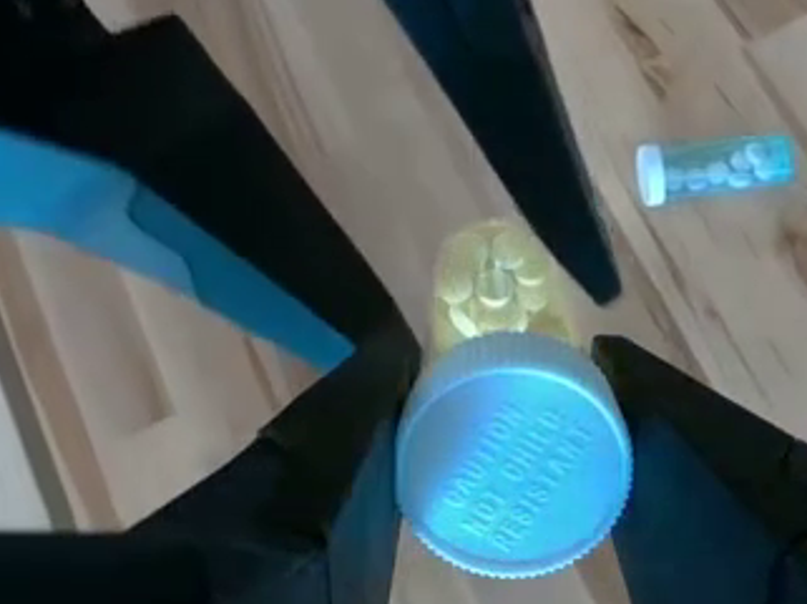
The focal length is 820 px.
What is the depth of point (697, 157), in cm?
35.6
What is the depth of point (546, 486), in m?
0.084
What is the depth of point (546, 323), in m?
0.101
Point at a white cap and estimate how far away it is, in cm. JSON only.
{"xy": [514, 466], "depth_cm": 8.4}
